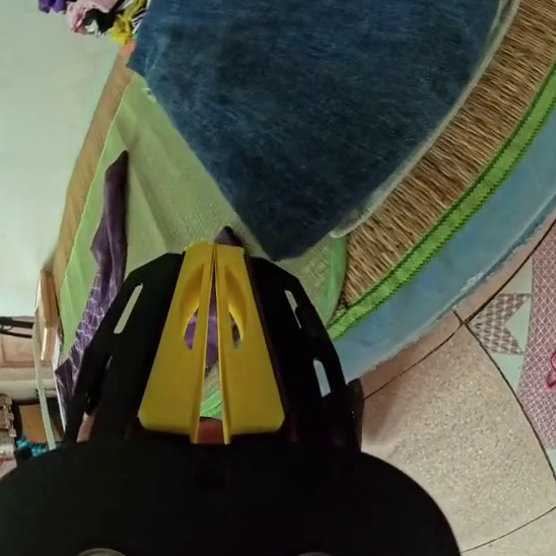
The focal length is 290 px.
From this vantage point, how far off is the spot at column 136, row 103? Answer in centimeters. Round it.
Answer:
The depth is 44 cm.
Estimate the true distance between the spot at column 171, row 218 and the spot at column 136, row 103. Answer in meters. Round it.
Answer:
Best guess: 0.31 m.
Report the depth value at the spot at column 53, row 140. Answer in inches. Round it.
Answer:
25 in.
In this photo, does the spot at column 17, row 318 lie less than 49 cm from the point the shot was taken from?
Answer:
No
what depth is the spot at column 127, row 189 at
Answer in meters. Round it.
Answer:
Maybe 0.41 m.
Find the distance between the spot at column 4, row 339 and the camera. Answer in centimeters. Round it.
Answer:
The depth is 123 cm.
